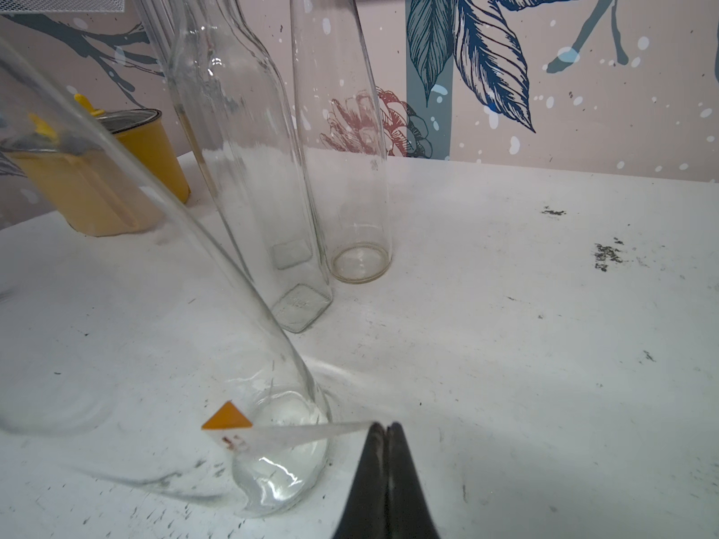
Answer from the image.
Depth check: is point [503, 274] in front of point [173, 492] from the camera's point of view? No
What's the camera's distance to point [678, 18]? Approximately 13.6 inches
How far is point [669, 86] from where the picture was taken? Approximately 14.9 inches
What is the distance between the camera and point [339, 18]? Approximately 8.0 inches
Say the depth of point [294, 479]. Approximately 7.6 inches
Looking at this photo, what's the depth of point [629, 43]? Approximately 14.9 inches
